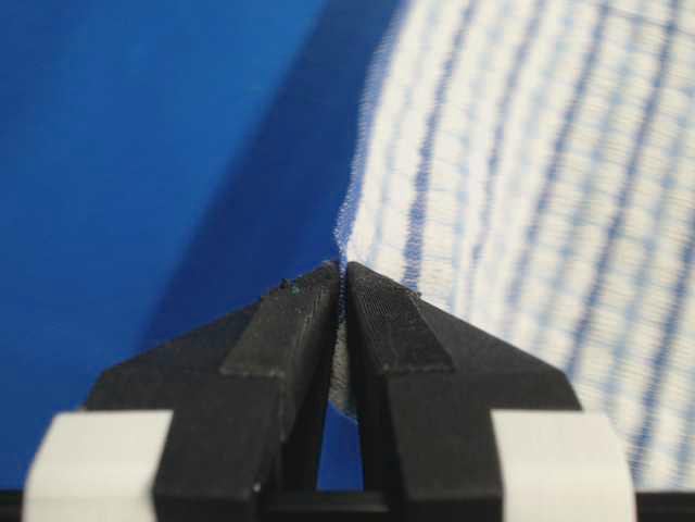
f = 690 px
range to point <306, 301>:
12.8 centimetres
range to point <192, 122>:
25.2 centimetres
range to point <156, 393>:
8.9 centimetres
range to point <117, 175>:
24.4 centimetres
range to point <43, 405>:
21.6 centimetres
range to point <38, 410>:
21.6 centimetres
